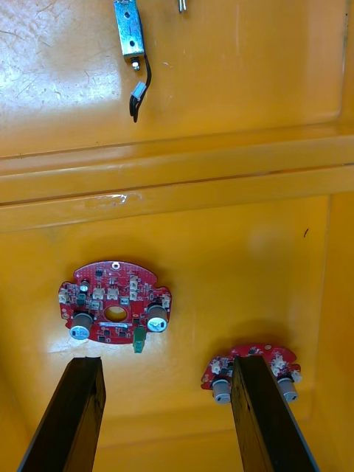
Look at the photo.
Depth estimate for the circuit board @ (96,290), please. 228 millimetres
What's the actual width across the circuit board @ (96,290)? 89 millimetres
